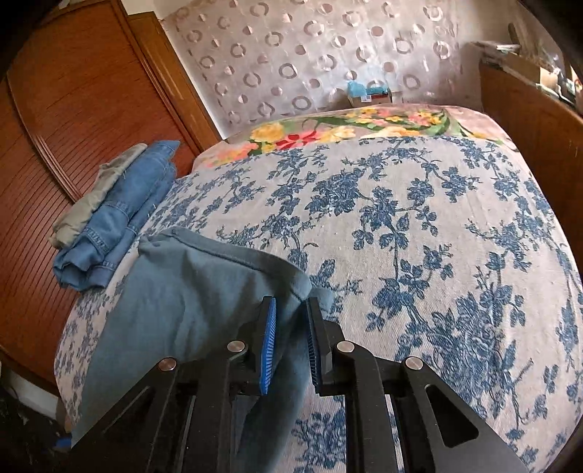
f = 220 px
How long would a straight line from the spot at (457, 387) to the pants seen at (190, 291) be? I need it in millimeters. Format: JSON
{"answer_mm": 194}

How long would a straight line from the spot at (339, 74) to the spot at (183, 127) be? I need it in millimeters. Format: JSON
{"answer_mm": 1199}

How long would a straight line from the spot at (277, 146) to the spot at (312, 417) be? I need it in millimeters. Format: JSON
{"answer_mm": 1005}

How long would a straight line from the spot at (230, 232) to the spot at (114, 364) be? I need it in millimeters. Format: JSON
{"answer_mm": 173}

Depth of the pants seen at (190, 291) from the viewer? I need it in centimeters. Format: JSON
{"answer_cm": 16.7}

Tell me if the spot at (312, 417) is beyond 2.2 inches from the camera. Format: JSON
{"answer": true}

